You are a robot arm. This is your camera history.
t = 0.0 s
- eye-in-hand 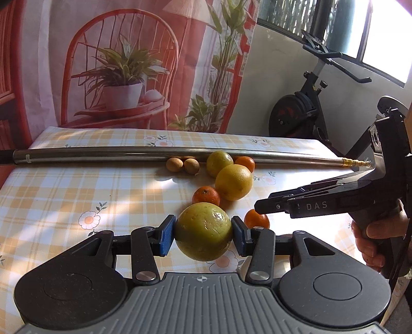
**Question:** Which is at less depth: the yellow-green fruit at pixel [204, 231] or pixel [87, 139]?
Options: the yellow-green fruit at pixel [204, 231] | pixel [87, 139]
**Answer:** the yellow-green fruit at pixel [204, 231]

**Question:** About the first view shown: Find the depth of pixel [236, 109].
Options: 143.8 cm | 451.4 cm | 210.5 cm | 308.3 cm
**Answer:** 143.8 cm

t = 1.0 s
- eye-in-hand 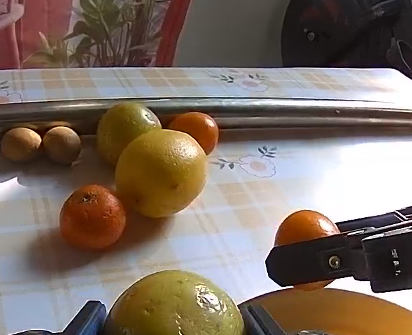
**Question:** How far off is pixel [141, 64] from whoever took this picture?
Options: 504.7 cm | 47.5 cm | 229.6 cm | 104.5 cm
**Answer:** 104.5 cm

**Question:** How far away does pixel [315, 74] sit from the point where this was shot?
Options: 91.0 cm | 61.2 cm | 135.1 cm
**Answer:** 61.2 cm

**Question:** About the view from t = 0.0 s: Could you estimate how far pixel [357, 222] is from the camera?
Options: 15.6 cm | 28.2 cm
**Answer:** 15.6 cm

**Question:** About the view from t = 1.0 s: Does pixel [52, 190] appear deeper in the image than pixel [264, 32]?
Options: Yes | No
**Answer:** No

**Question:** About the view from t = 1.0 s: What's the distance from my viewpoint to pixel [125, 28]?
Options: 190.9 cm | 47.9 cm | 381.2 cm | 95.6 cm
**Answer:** 95.6 cm

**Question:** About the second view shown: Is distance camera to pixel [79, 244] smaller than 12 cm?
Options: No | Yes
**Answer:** No

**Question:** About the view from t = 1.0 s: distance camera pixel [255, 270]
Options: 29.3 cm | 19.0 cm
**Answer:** 29.3 cm

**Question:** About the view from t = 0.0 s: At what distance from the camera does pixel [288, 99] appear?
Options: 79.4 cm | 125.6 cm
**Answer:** 125.6 cm

